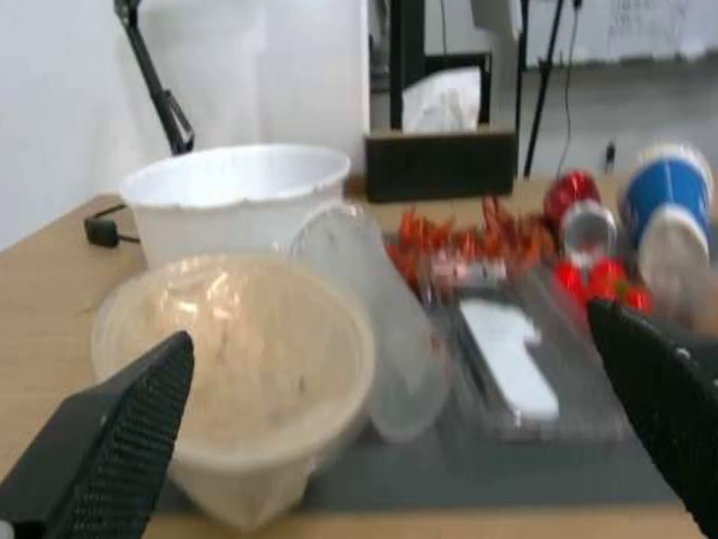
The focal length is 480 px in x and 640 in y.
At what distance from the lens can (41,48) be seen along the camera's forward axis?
2.492ft

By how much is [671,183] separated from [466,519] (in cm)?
36.1

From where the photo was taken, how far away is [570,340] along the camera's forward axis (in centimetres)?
33.1

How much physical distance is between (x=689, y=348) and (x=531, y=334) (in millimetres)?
276

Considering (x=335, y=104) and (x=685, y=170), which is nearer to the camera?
(x=685, y=170)

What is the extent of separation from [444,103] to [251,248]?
0.446m

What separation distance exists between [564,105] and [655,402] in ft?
9.831

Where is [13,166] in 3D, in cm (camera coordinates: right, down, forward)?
(-59.9, -13.4, 81.1)

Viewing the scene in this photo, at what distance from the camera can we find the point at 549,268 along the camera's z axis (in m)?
0.430

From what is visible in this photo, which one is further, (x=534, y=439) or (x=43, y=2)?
(x=43, y=2)

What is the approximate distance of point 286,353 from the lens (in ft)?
0.985

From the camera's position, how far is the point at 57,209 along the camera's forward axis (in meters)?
0.831

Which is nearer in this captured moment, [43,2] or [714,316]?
[714,316]

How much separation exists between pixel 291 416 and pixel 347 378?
0.036m

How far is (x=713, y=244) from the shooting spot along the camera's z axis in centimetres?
51.4

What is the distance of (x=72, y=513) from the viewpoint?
0.069m

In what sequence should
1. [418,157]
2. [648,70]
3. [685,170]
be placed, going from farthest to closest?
[648,70] > [418,157] > [685,170]

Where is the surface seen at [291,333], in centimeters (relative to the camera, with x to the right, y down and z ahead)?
(-4.3, 3.1, 30.3)

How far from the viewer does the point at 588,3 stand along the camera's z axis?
7.850 feet

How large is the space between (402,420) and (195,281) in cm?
16.2

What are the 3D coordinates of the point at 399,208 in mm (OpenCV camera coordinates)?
(60, -64, 698)

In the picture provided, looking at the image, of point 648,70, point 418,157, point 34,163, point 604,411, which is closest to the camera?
point 604,411

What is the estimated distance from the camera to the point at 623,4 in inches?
94.42
